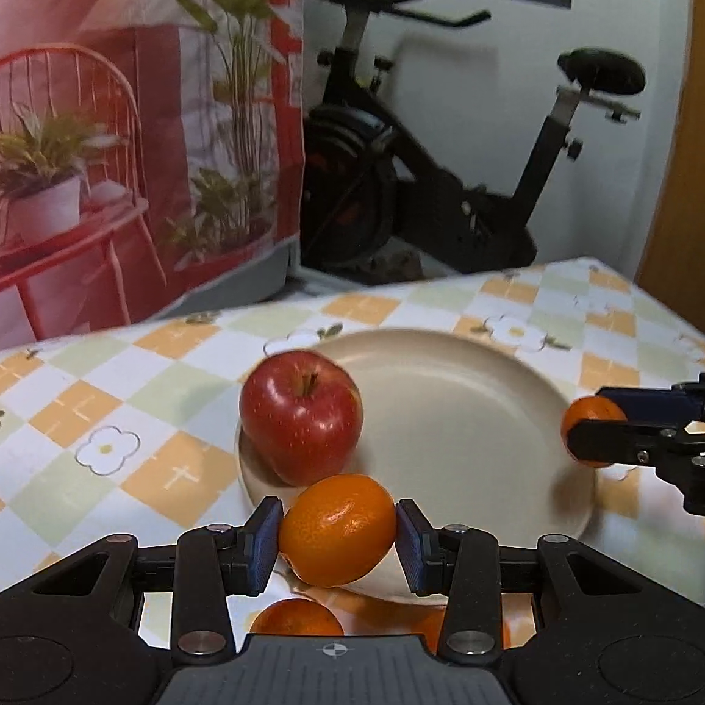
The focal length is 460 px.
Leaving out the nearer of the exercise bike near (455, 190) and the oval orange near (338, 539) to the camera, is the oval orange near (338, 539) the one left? No.
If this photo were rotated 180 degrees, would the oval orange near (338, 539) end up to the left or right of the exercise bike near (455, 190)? Right.
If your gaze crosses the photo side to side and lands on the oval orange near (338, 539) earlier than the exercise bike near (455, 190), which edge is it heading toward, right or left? Right.
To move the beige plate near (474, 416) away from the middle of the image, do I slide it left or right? Right.
